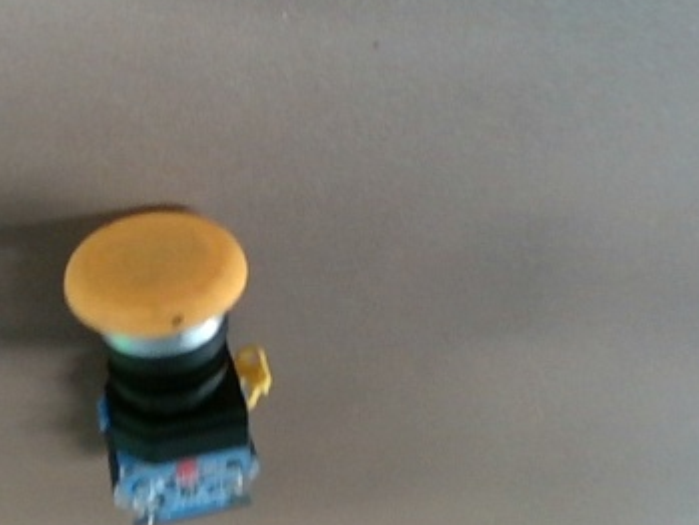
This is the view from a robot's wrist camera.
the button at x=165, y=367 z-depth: 16 cm.
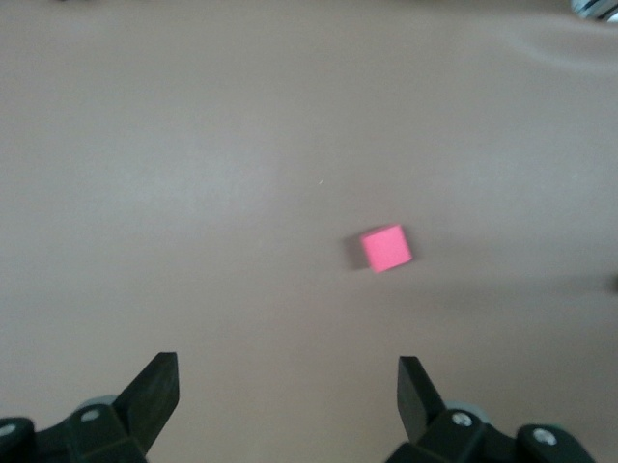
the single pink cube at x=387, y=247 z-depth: 59 cm.
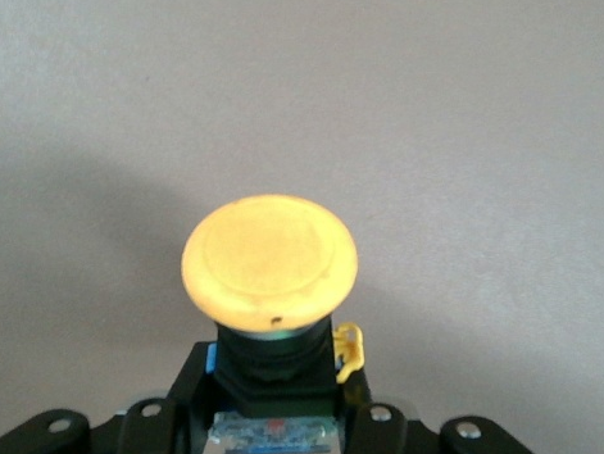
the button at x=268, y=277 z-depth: 10 cm.
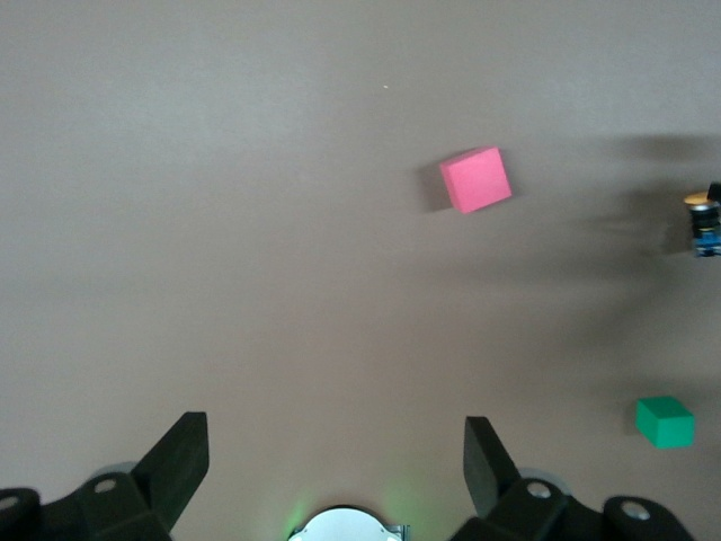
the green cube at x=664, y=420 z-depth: 61 cm.
